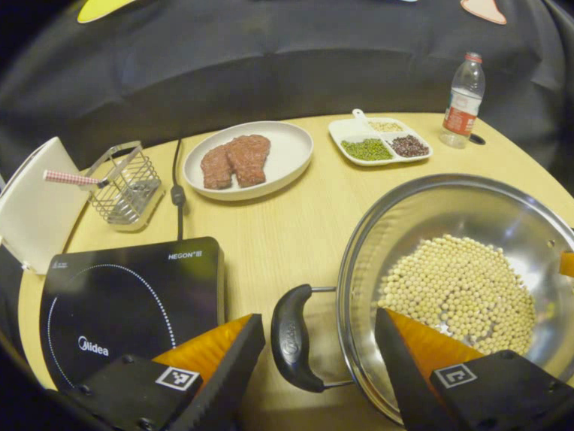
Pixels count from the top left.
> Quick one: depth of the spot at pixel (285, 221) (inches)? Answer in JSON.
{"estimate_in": 11.4}
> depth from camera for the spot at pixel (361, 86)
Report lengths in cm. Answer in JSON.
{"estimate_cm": 43.2}
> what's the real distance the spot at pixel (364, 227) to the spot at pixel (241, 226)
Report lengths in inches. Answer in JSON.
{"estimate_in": 6.7}
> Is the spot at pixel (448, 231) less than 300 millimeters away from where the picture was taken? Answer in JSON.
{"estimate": true}
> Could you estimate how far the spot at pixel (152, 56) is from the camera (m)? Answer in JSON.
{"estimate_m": 0.329}
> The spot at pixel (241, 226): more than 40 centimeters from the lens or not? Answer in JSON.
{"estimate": false}
